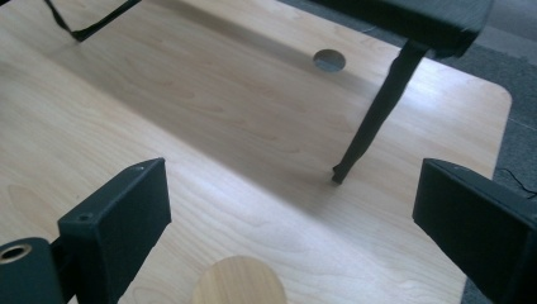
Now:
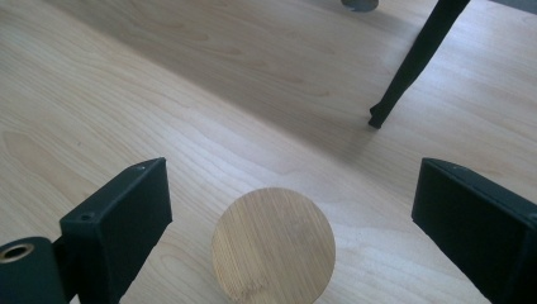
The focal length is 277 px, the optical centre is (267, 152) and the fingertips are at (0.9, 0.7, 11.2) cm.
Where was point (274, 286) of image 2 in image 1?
out of view
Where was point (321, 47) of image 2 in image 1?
[293, 105]
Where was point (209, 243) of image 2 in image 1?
[190, 290]
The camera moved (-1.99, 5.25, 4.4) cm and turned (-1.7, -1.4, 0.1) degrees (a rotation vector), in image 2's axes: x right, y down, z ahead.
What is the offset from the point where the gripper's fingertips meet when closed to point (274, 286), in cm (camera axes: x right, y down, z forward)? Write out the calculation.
In image 1: out of view, so can't triangulate
Depth by eye ≈ 14.8 cm
Right of the camera ≈ 0.3 cm
Down from the camera ≈ 7.3 cm
From the fingertips = (right, down, depth) - fingertips = (0.3, 7.3, 14.8) - (0.9, 0.7, 11.2) = (-0.6, 6.6, 3.6) cm
Between the fingers? no
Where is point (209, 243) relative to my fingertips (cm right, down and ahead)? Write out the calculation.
In image 1: (190, 290)
Lens distortion: small
With the camera's turn undone = (190, 290) rotated by (1.7, 1.4, -0.1) degrees = (199, 279)
Shift in y = 279 - 243 = 36 px
Pixels from centre = 279 - 152 = 127 px
Depth = (focal length × move down - pixels from centre × move ahead) / shift = (277 × 5.25 - 127 × 4.4) / 36 = (1454.25 - 558.8) / 36 = 895.45 / 36 = 24.9 cm
Right of the camera ≈ -5.3 cm
Down from the camera ≈ 8.3 cm
From the fingertips = (right, down, depth) - fingertips = (-5.3, 8.3, 24.9) - (0.9, 0.7, 11.2) = (-6.2, 7.6, 13.7) cm
Between the fingers? no
